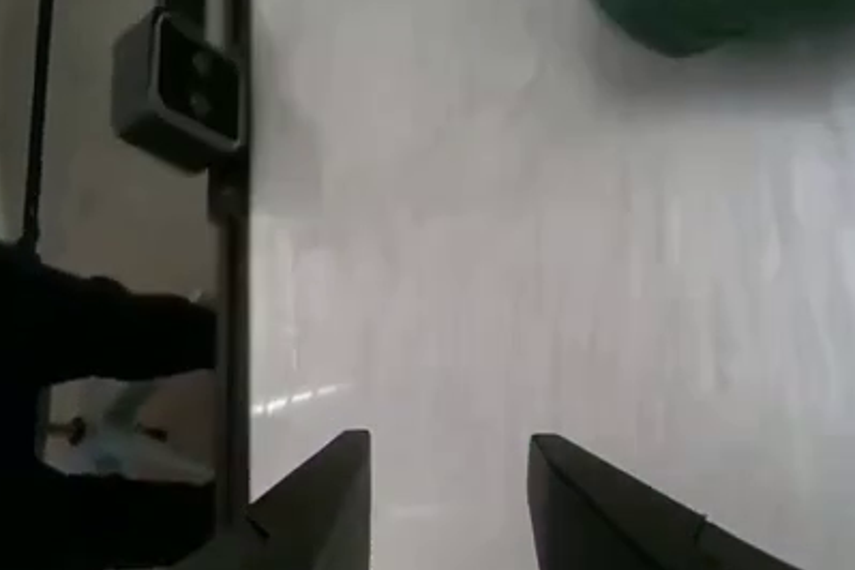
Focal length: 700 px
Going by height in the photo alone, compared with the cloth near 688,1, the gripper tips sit lower.
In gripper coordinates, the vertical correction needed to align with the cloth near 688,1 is 7.6 centimeters up.
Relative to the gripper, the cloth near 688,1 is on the right.
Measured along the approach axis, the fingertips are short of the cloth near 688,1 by 10.5 centimeters.
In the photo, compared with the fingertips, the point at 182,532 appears lower.
